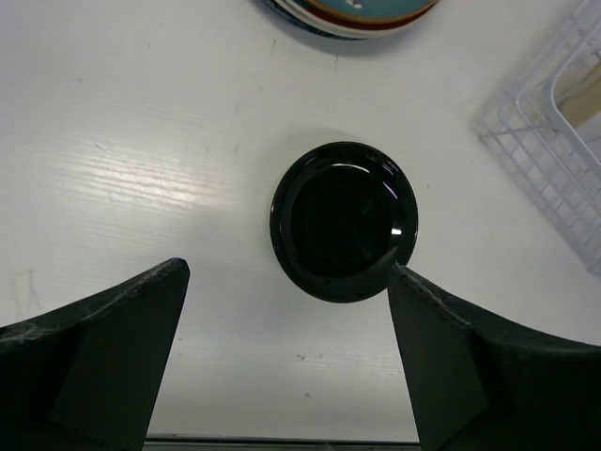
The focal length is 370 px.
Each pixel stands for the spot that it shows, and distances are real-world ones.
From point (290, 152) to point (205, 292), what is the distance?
0.504 feet

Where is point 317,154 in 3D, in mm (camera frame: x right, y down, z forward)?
(16, -68, 338)

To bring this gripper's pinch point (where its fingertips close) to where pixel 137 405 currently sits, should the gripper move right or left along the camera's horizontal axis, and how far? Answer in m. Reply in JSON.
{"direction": "left", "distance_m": 0.042}

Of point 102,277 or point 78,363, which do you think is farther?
point 102,277

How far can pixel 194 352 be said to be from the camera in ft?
1.108

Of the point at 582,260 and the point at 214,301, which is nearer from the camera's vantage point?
the point at 214,301

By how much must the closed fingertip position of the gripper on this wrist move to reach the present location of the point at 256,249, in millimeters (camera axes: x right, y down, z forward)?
(-35, 3, 199)

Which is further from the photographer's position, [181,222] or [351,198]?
[351,198]

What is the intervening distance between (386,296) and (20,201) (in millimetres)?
343

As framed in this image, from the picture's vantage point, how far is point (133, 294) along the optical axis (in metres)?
0.105

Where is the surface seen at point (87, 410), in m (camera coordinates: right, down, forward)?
(-0.049, 0.041, 0.083)

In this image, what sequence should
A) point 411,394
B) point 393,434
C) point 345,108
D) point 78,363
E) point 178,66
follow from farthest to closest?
point 393,434 > point 345,108 > point 178,66 > point 411,394 > point 78,363

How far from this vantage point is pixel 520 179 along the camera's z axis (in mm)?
428

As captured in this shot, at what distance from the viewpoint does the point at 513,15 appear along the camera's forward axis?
0.417m

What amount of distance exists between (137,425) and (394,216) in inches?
11.87

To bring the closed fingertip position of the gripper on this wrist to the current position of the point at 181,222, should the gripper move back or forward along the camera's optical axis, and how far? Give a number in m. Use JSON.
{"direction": "forward", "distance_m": 0.180}

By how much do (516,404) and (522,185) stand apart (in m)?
0.438

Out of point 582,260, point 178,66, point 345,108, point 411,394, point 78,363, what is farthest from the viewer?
point 582,260

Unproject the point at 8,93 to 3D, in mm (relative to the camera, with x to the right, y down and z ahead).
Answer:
(-233, -108, 291)

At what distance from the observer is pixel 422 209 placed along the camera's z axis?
0.395 m

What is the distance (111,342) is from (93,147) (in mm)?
268

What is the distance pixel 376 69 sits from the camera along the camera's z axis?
0.374m

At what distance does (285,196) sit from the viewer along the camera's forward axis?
332 millimetres

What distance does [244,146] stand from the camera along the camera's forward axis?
342 mm

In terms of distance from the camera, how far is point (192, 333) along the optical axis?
0.336 m

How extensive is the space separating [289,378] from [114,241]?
8.18 inches

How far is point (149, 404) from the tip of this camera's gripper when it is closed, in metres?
0.066
